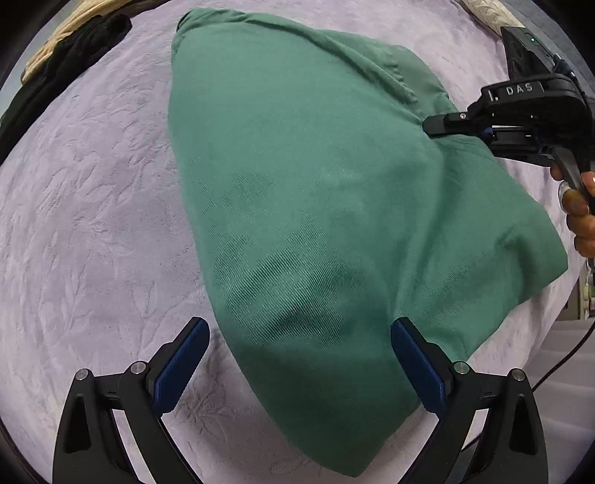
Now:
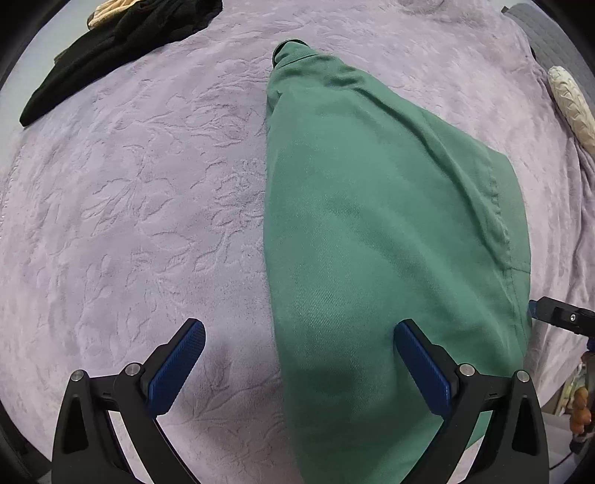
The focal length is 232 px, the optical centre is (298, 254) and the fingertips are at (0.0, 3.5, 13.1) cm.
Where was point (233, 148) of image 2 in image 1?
[143, 109]
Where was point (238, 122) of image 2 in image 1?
[146, 92]
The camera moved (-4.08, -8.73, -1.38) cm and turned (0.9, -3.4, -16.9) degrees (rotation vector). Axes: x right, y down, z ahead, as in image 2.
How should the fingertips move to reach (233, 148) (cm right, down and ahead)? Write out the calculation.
In image 1: (143, 109)
Lens distortion: too large to triangulate
Depth by eye ≈ 18.2 cm
Right of the camera ≈ -5.7 cm
Down from the camera ≈ -9.3 cm
Offset = (right, down, depth) - fingertips = (-5.7, -9.3, 18.2) - (0.0, 3.5, 13.1) = (-5.7, -12.8, 5.1) cm
If I closed now, would that point be between the fingertips? no
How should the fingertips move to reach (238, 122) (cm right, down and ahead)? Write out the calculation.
In image 1: (146, 92)
Lens distortion: too large to triangulate
Depth by eye ≈ 18.6 cm
Right of the camera ≈ -5.6 cm
Down from the camera ≈ -12.3 cm
Offset = (right, down, depth) - fingertips = (-5.6, -12.3, 18.6) - (0.0, 3.5, 13.1) = (-5.6, -15.8, 5.5) cm
If I closed now, would that point be between the fingertips? no
